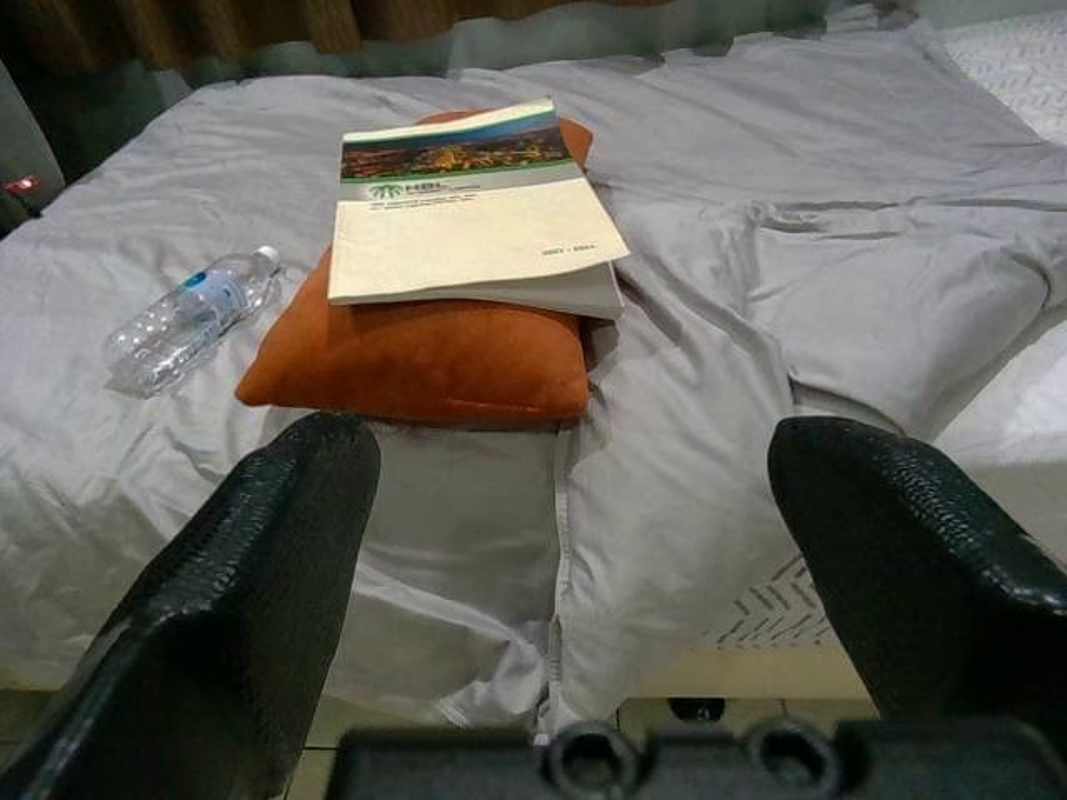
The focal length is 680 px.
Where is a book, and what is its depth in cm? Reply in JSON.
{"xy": [475, 207], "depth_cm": 53.6}
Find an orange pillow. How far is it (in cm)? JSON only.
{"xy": [430, 359], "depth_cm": 44.9}
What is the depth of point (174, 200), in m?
0.901
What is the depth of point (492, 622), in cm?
52.8
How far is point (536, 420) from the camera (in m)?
0.486
